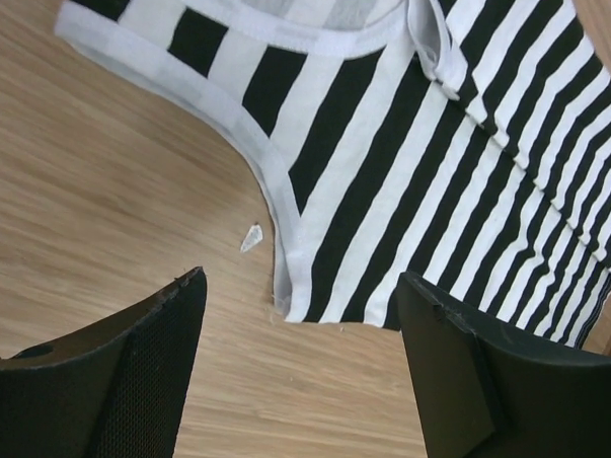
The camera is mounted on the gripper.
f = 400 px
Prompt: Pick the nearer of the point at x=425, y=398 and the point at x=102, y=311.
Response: point at x=425, y=398

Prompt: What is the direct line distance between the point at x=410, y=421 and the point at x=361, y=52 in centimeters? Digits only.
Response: 27.4

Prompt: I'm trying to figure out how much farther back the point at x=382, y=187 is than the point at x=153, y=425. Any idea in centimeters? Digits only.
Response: 14.1

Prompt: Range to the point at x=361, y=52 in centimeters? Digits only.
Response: 21.2

